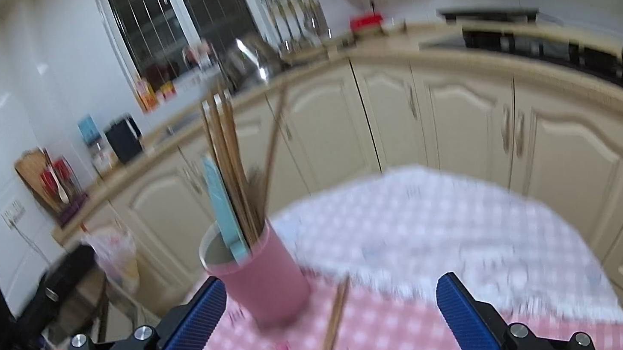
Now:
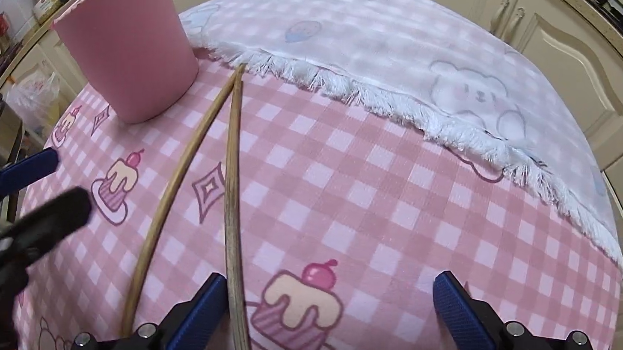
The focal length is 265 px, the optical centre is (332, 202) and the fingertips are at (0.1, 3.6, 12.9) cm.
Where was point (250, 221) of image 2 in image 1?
out of view
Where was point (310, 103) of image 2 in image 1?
[393, 306]
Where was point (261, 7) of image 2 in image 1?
[335, 223]
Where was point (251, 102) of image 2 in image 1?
[357, 311]
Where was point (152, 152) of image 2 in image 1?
[298, 345]
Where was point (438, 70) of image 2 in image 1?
[465, 252]
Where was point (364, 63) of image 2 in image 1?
[418, 267]
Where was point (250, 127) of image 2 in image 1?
[361, 327]
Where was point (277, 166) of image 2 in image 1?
[383, 347]
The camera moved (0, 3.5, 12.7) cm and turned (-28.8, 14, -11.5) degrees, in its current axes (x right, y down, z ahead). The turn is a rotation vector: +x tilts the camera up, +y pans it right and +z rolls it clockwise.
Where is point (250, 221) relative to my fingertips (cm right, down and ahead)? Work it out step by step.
Same point in image 1: out of view, so can't triangulate
Depth ≈ 12.6 cm
Right of the camera = (x − centre x) × depth / focal length = (250 − 332) × 12.6 / 265 = -3.9 cm
Down from the camera = (y − centre y) × depth / focal length = (221 − 202) × 12.6 / 265 = 0.9 cm
From the fingertips = (right, down, depth) − fingertips = (-3.9, 0.9, 12.6) − (0.1, 3.6, 12.9) = (-4.0, -2.7, -0.3) cm
Would closing now pinch that exact spot? no
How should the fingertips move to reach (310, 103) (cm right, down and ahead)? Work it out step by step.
Same point in image 1: (393, 306)
Lens distortion: too large to triangulate
Depth ≈ 15.3 cm
Right of the camera ≈ -1.3 cm
Down from the camera ≈ -6.0 cm
From the fingertips = (right, down, depth) − fingertips = (-1.3, -6.0, 15.3) − (0.1, 3.6, 12.9) = (-1.4, -9.6, 2.4) cm
Would closing now pinch that exact spot? no
